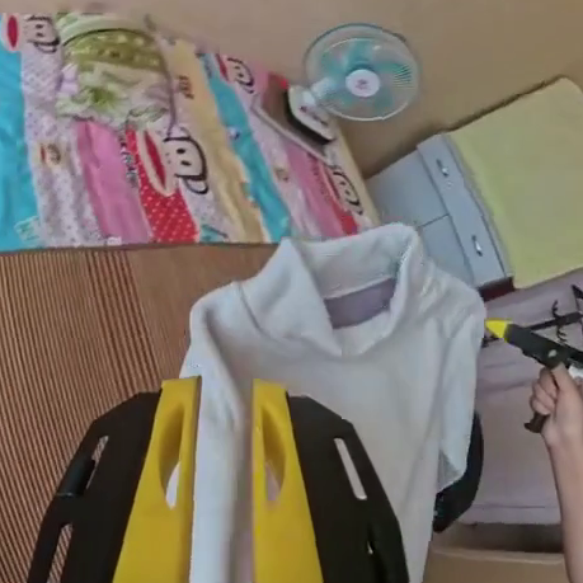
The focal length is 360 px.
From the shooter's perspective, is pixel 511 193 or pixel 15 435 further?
pixel 511 193

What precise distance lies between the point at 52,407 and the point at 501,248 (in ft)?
7.91

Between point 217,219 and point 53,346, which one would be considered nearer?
point 53,346

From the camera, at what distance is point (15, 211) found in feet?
1.80

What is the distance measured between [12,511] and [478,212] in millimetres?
2550

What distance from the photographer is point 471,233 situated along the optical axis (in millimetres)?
2192

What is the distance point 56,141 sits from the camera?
0.68 m

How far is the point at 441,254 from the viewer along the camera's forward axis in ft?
7.61

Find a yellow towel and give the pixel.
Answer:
(550, 182)

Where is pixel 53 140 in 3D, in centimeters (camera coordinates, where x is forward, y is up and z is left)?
(67.4, 37.5, 50.0)

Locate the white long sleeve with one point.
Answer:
(360,353)

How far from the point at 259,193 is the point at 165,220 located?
1.183ft

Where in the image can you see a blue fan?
(362,74)

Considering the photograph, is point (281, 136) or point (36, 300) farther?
point (281, 136)

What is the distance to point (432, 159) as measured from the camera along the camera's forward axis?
7.626ft

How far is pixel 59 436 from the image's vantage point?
0.44m

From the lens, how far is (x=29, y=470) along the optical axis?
38.8cm

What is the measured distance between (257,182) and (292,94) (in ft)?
2.18

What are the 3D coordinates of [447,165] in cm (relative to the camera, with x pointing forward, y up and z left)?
(226.4, 85.9, -102.5)

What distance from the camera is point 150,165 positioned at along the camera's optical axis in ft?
2.76
